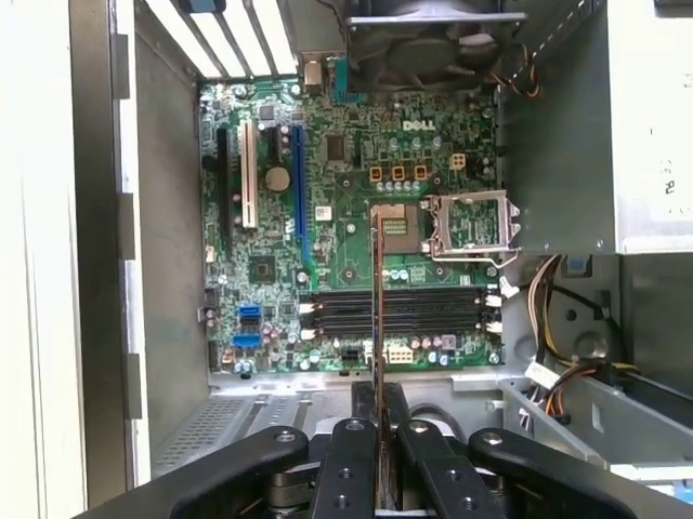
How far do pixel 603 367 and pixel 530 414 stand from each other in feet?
0.203

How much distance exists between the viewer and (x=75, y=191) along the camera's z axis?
200 mm

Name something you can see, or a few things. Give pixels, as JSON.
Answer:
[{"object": "ram", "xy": [378, 281]}]

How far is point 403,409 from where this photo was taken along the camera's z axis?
0.454ft

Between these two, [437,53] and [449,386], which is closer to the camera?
[437,53]

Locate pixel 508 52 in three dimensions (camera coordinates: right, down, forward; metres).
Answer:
(0.113, -0.148, 0.296)

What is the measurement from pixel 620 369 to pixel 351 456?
1.006 feet

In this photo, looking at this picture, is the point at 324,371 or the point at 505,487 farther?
the point at 324,371

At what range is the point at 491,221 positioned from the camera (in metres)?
0.352

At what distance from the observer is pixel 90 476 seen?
0.657 feet

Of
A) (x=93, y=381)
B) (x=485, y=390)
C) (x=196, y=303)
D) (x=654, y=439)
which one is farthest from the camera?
(x=485, y=390)

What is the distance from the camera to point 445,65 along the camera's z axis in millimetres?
267

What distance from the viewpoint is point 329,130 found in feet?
1.160

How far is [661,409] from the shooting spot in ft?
0.816

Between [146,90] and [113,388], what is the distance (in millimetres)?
186

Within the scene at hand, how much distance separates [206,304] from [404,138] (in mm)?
212

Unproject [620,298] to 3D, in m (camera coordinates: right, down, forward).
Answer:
(0.236, 0.030, 0.366)

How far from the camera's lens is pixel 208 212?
0.354m
